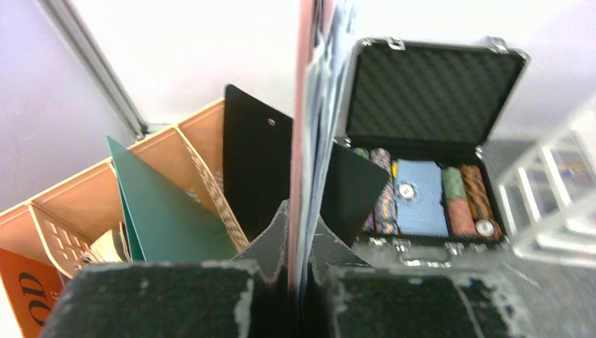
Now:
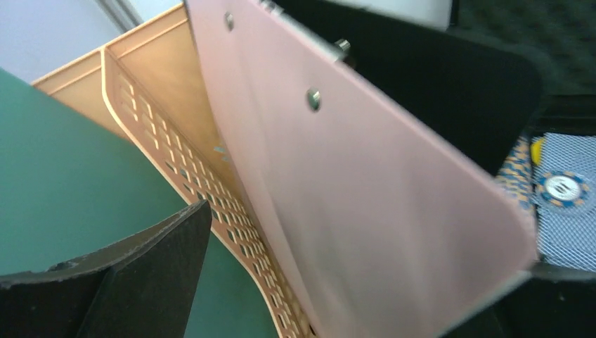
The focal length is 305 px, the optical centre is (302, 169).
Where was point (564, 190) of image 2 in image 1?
[407, 192]
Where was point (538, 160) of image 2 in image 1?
[395, 175]
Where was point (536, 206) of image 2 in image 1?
[395, 202]
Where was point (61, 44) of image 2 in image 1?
[44, 83]
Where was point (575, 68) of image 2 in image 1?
[410, 126]
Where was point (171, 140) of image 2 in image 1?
[208, 178]
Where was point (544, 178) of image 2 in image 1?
[398, 185]
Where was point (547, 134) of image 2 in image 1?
[398, 160]
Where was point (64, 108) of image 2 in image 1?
[142, 161]
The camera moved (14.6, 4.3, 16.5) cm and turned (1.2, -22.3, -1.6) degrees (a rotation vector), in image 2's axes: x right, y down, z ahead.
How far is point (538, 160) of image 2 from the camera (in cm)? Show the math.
In image 1: (395, 175)
Lens distortion: small
With the camera's turn undone = (395, 175) rotated by (-1.2, 22.3, 1.6) degrees = (551, 189)
Disparity in y = 189 - 160 = 29 px
Pixels from centre = 189 - 169 = 20 px
Depth = (focal length * move down - pixels from centre * move ahead) / disparity = (305 * 4.3 - 20 * 16.5) / 29 = (1311.5 - 330) / 29 = 981.5 / 29 = 33.8 cm
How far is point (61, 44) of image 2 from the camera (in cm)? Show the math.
In image 1: (44, 83)
Lens distortion: small
With the camera's turn undone = (44, 83) rotated by (-1.2, 22.3, 1.6) degrees = (206, 102)
Disparity in x = 206 - 61 = 145 px
Pixels from centre = 206 - 302 = -96 px
Depth = (focal length * move right - pixels from centre * move ahead) / disparity = (305 * 14.6 - (-96) * 16.5) / 145 = (4453 - (-1584)) / 145 = 6037 / 145 = 41.6 cm
